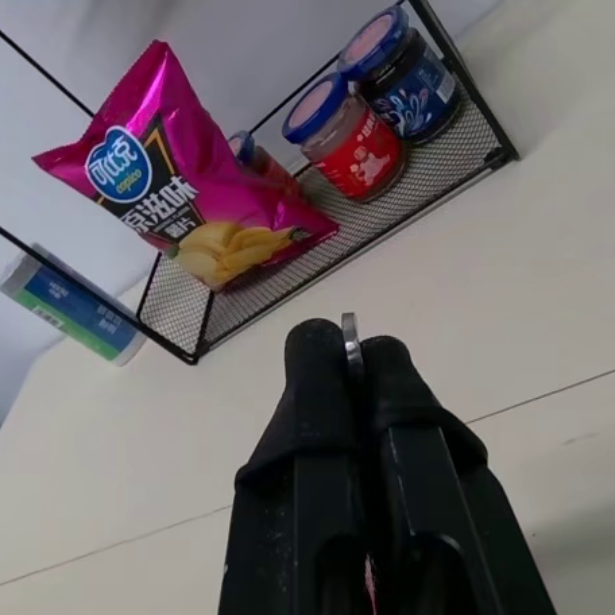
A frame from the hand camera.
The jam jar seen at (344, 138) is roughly 5 centimeters across.
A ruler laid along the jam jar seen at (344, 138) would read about 9 centimeters.
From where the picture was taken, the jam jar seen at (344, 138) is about 37 centimeters away.
